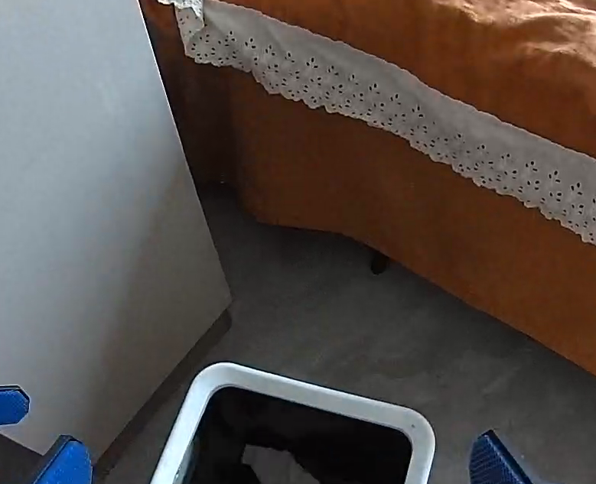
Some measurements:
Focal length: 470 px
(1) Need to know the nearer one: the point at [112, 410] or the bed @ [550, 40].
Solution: the bed @ [550, 40]
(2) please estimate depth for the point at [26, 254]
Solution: 0.336 m
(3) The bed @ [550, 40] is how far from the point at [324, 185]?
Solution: 0.343 m
